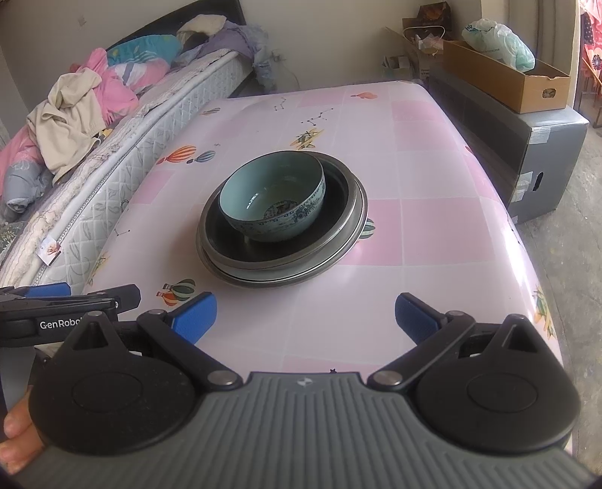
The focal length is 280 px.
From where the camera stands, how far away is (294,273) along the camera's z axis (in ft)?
0.827

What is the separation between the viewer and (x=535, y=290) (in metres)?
0.216

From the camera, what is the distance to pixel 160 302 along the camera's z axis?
0.308 metres

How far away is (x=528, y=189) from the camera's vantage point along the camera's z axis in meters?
0.676

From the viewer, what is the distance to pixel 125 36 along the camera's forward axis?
152.9cm

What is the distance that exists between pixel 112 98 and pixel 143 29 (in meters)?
1.249

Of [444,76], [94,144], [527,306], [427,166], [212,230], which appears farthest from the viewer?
[444,76]

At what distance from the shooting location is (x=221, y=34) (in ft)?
4.497

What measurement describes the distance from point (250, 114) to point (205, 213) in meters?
0.397

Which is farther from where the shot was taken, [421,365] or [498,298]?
[498,298]

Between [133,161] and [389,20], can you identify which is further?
[389,20]

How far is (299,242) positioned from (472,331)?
0.211 meters

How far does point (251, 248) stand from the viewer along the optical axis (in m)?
0.290

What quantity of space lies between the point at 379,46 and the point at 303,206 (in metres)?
1.815

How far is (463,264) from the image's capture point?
259 millimetres

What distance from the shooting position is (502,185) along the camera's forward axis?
720mm

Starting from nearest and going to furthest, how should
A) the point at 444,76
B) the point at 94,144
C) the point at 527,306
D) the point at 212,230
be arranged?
1. the point at 527,306
2. the point at 212,230
3. the point at 94,144
4. the point at 444,76

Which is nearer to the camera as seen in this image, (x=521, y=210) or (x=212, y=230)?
(x=212, y=230)

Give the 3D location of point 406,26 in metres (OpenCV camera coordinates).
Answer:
(0.645, -1.303, 1.365)

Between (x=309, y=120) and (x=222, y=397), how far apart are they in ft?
1.798

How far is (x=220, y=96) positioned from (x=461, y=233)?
1.372 m

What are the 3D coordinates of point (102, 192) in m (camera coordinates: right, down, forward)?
(-0.579, -0.109, 0.649)

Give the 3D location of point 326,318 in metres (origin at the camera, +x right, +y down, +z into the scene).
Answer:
(0.021, 0.083, 0.258)
